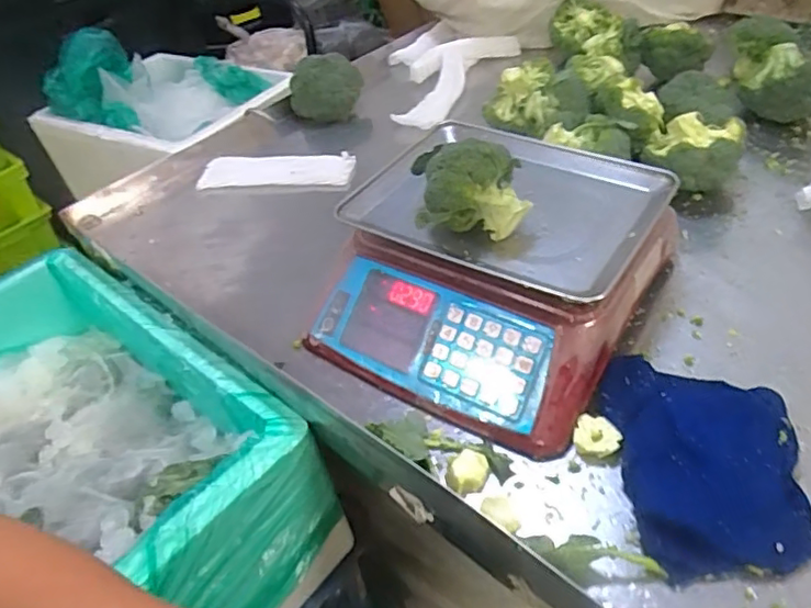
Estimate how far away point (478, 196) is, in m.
0.637
